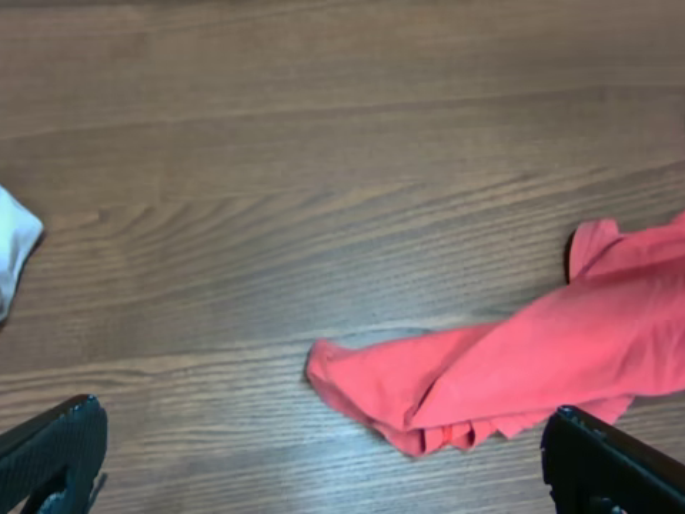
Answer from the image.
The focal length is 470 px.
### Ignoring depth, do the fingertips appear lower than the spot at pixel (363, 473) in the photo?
no

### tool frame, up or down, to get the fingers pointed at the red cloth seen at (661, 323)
down

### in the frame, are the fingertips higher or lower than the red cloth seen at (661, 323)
lower

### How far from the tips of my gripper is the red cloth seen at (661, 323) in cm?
approx 34.6 cm

